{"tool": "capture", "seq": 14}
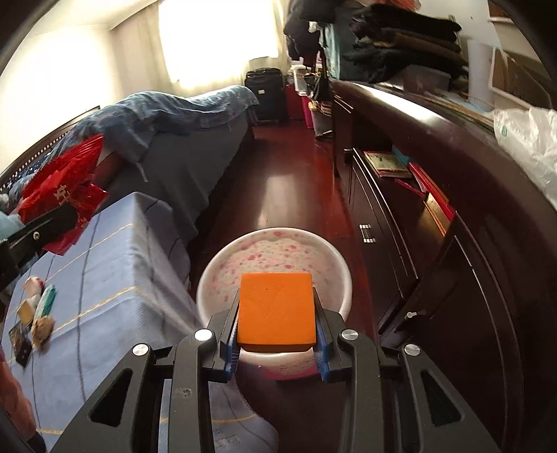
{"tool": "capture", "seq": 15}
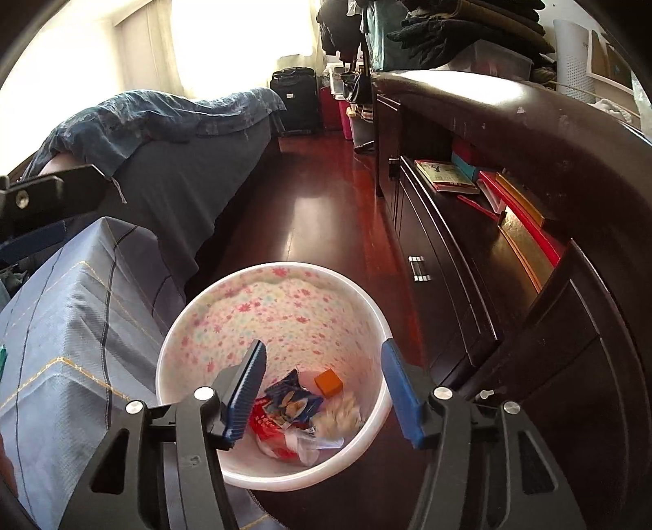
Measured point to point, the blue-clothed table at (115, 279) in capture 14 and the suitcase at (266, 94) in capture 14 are 2.577 m apart.
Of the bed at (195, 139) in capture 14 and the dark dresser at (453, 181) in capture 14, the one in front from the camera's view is the dark dresser.
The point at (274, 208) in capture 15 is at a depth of 1.229 m.
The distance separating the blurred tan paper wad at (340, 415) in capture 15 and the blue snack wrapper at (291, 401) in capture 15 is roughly 0.080 m.
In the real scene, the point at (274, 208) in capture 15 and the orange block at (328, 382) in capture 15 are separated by 1.029 m, point to point.
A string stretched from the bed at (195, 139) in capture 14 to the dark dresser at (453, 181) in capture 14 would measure 0.955 m.
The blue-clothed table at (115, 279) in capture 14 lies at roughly 0.221 m from the camera.
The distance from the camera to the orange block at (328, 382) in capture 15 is 0.392 m.
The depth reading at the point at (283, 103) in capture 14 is 2.197 m.
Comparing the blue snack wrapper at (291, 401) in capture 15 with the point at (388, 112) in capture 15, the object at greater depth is the point at (388, 112) in capture 15.
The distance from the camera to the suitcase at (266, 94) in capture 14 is 2.097 m.
